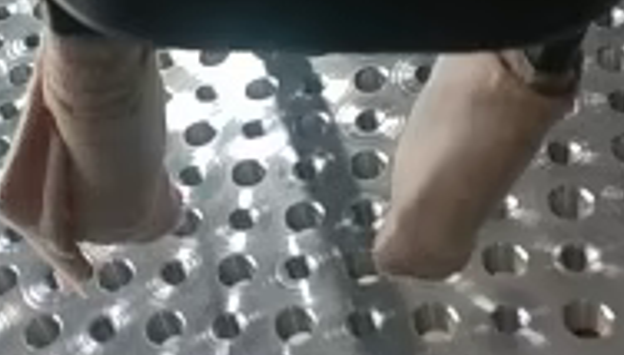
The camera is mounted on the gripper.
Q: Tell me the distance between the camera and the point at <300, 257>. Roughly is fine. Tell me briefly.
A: Depth: 0.22 m.
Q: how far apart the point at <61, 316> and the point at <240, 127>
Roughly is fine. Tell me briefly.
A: My estimate is 0.06 m.
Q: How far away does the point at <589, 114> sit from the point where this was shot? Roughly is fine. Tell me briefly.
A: The camera is 0.23 m from the point at <589, 114>.
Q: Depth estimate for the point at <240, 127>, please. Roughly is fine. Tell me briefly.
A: Approximately 0.25 m.
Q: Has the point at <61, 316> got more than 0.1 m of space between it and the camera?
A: Yes
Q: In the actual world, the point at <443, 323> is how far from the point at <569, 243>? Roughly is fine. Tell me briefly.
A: Around 0.03 m, point to point.
